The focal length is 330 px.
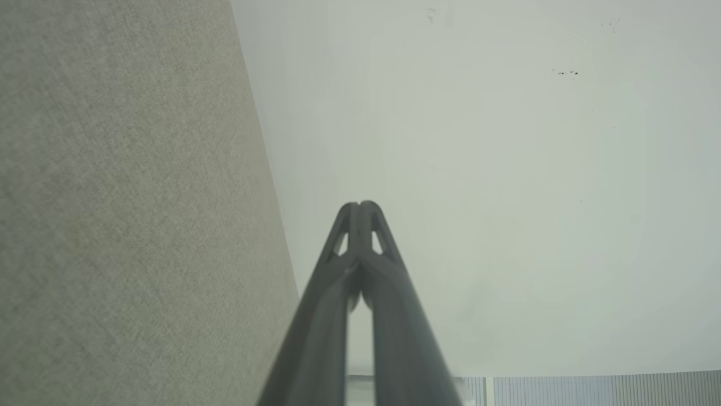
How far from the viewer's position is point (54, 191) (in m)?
0.14

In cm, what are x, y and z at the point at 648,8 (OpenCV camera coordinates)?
(42.5, -28.7, 42.6)

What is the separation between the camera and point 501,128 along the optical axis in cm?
54.4

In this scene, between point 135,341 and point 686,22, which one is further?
point 686,22

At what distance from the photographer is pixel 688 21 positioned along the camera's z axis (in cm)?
42.6

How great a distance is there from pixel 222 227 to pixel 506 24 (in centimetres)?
48.1

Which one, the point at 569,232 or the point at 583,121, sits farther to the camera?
the point at 569,232

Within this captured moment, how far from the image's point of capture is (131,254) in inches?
7.51

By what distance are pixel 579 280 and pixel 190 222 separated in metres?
0.80

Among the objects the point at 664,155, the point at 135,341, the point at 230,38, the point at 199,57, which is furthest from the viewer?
the point at 664,155

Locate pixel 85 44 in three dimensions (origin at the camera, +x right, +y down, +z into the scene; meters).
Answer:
(-0.135, -0.078, 0.154)

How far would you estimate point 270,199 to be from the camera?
0.42 metres

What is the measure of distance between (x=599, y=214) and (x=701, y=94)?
0.26 meters

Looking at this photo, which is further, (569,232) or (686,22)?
(569,232)

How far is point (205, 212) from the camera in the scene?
0.27m

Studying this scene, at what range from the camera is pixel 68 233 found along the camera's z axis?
0.15 meters

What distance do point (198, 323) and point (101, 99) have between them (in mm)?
176

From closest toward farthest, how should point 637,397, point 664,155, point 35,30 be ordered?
point 35,30 → point 664,155 → point 637,397

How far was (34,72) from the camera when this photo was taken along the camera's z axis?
132 mm

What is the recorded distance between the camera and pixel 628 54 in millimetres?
461

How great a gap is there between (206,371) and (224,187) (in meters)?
0.16

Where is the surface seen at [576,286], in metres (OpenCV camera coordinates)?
(0.497, 0.192, 0.722)

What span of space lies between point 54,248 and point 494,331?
0.91 meters
